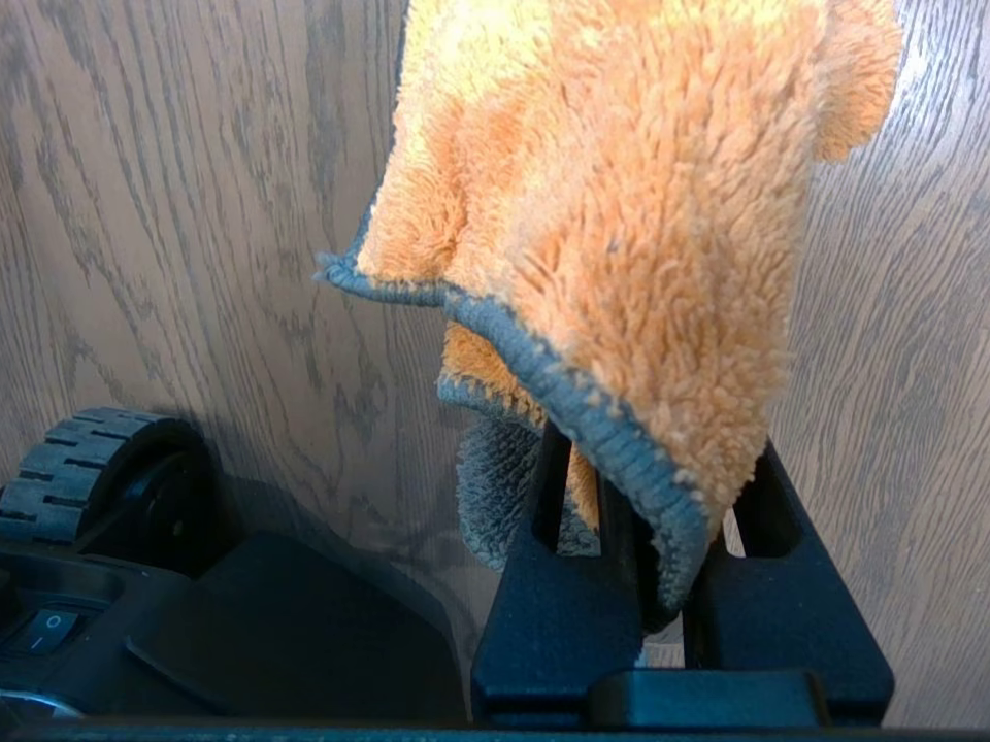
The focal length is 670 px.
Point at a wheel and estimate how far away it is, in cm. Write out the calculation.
Location: (80, 467)
Edge pixels: (54, 426), (110, 504)
Span in pixels = √((110 - 54)² + (504 - 426)²) = 96 px
Real span ≈ 6.1 cm
Distance from the camera = focal length × real span / span in pixels = 670 × 6.1 / 96 = 42.6 cm
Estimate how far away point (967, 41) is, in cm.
36.2
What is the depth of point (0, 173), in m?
0.431
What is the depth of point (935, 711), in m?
0.568
